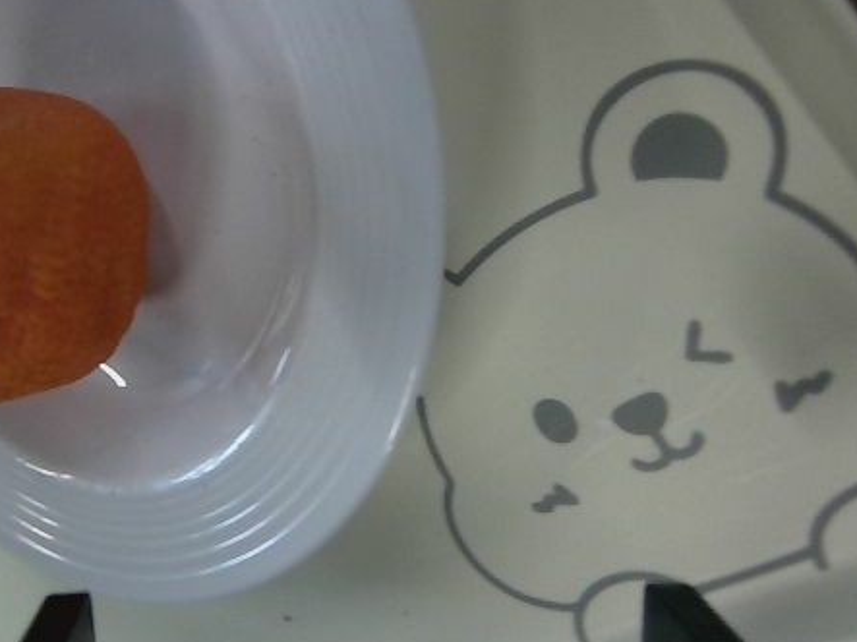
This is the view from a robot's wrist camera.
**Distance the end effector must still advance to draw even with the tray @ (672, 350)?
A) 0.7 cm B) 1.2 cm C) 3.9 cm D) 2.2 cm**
D)

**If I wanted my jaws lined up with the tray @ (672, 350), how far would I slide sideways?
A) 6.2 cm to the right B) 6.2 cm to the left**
A)

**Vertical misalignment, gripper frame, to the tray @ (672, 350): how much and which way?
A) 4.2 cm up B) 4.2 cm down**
A)

